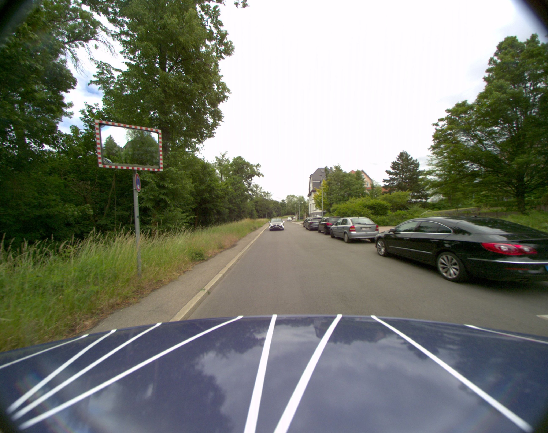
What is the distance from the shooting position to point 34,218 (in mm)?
8851

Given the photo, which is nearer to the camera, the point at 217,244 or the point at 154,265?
the point at 154,265

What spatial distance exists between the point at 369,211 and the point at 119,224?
23907 millimetres

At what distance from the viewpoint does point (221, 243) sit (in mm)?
10195

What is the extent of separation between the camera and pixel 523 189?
11.1 m

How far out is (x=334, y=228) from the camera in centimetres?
1251

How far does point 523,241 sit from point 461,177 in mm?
12866

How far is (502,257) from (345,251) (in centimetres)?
570

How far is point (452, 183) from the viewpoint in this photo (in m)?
12.7

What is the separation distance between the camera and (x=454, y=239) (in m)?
4.22

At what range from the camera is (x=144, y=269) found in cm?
468

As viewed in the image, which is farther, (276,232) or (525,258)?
(276,232)

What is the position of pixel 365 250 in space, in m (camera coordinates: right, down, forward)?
(4.20, 1.48, 8.97)

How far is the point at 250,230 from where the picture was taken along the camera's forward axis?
20352 millimetres

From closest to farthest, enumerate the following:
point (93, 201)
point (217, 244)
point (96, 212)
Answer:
point (217, 244) → point (96, 212) → point (93, 201)

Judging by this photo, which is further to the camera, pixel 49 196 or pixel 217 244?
pixel 49 196

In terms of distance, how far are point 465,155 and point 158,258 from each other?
17.9 metres

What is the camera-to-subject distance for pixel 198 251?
7391 mm

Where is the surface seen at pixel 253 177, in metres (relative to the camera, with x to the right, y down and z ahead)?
(-5.65, -10.72, 49.77)

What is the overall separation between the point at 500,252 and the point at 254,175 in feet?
153

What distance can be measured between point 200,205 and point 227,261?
20791 millimetres

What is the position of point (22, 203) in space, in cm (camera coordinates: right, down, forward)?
(-1170, -71, 893)

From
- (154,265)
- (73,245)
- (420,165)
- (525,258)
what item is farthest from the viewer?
(420,165)
